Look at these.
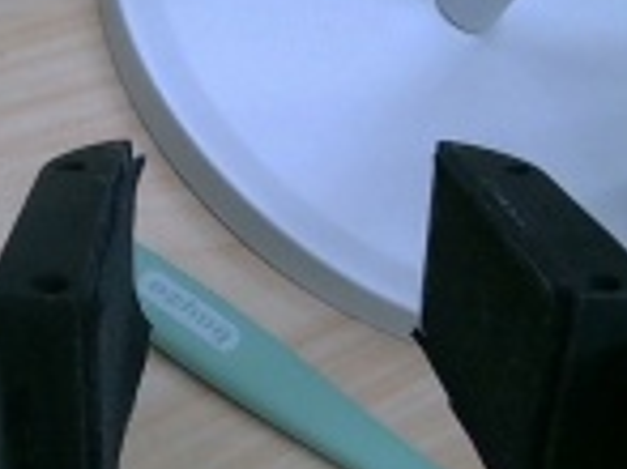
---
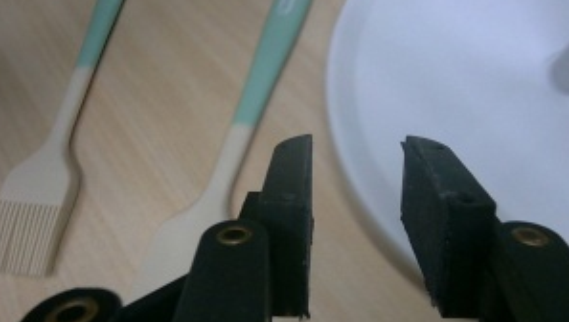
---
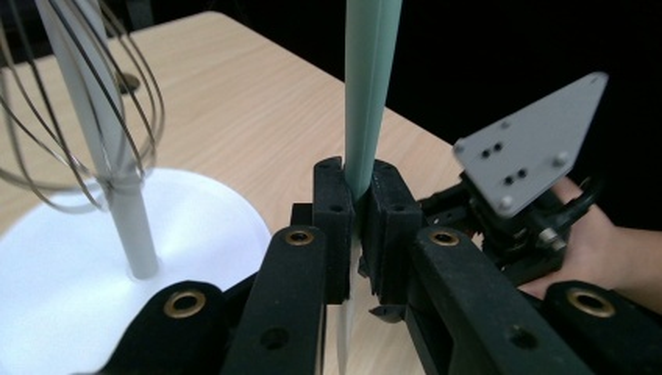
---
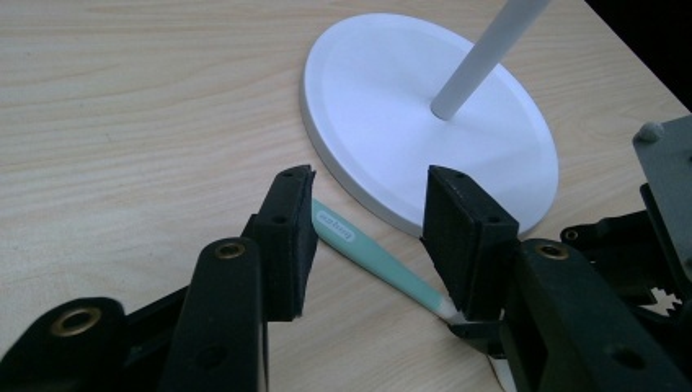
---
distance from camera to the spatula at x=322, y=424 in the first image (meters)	0.197
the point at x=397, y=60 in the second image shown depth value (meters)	0.179
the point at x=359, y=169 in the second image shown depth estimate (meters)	0.165
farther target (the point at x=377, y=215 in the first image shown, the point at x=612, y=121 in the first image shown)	point at x=612, y=121 in the first image shown
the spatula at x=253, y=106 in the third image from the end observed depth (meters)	0.188
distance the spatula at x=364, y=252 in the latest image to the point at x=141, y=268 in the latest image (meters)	0.109
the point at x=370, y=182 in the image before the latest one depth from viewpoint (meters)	0.099
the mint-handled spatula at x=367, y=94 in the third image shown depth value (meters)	0.073
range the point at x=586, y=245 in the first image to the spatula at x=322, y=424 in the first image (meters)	0.116
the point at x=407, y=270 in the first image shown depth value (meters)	0.220
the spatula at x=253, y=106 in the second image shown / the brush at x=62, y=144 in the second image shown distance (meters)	0.090
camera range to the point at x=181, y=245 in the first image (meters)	0.211
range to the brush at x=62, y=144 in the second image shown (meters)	0.199
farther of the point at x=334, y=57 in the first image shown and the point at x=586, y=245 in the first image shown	point at x=334, y=57 in the first image shown
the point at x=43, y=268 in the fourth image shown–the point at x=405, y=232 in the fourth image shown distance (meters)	0.179
